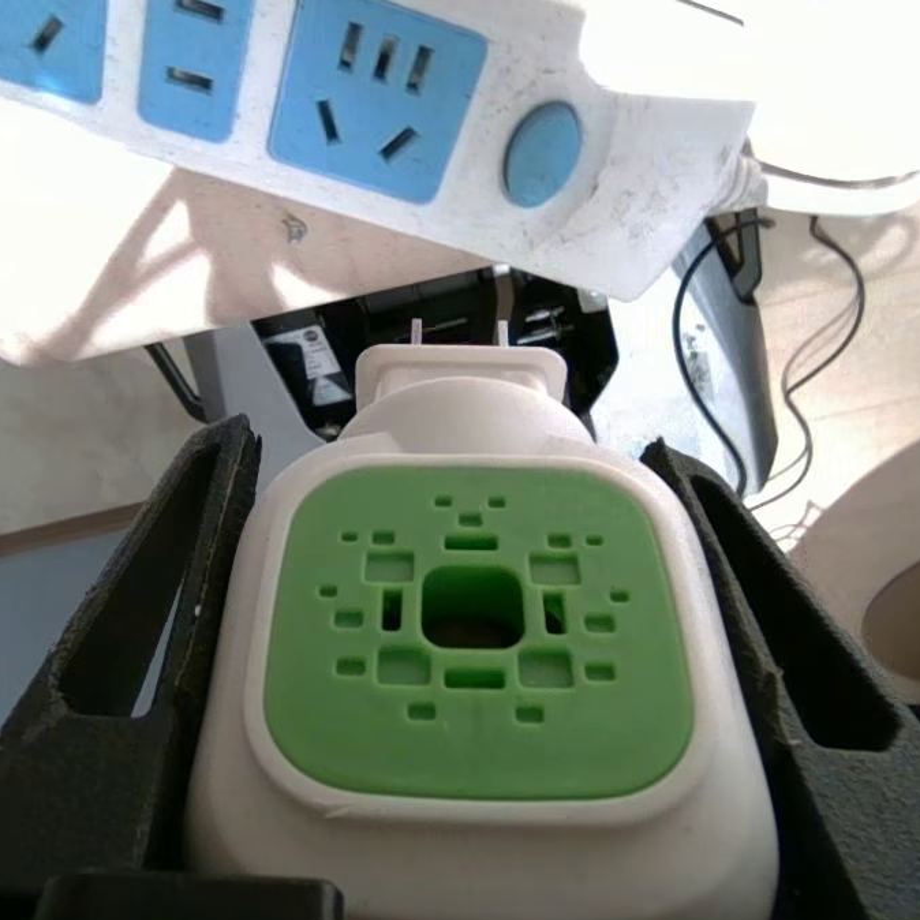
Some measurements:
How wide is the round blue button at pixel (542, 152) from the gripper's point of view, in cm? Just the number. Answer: 1.5
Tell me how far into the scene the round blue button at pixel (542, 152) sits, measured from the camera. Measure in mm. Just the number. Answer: 178
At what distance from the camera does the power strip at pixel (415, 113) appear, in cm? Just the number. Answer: 17.2
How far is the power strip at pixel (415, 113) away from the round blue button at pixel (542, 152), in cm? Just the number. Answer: 2.7
